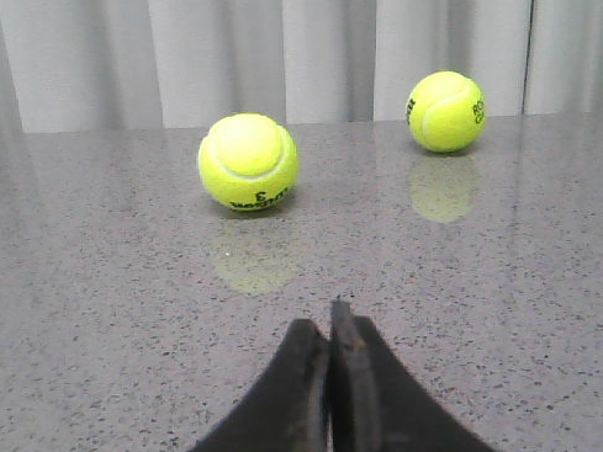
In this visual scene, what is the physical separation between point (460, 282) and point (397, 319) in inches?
1.95

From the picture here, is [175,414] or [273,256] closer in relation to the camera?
[175,414]

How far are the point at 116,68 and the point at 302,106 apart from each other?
206mm

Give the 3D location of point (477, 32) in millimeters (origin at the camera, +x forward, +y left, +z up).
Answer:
(620, -183, 201)

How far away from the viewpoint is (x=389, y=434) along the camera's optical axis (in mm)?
76

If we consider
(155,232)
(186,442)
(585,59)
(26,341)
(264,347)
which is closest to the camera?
(186,442)

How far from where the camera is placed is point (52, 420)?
239mm

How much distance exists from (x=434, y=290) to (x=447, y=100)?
0.24 meters

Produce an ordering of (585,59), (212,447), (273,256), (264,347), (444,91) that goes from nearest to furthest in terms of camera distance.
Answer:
(212,447)
(264,347)
(273,256)
(444,91)
(585,59)

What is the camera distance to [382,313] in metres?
0.29

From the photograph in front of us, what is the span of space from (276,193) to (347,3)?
30.3cm

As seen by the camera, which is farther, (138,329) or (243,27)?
(243,27)

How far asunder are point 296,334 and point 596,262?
0.862 feet

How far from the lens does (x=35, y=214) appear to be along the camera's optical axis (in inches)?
17.86

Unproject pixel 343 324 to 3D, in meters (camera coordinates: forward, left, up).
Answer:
(0.113, -0.008, -0.018)

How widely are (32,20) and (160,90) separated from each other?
14.1 centimetres

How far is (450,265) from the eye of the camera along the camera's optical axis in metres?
0.33

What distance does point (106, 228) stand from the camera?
421 mm

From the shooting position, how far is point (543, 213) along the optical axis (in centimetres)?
38.8

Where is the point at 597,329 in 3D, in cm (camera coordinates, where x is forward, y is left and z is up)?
(26.5, -13.1, -4.6)

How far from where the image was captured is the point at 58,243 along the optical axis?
0.40 meters

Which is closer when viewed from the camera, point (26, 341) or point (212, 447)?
point (212, 447)

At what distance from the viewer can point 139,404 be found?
0.798ft
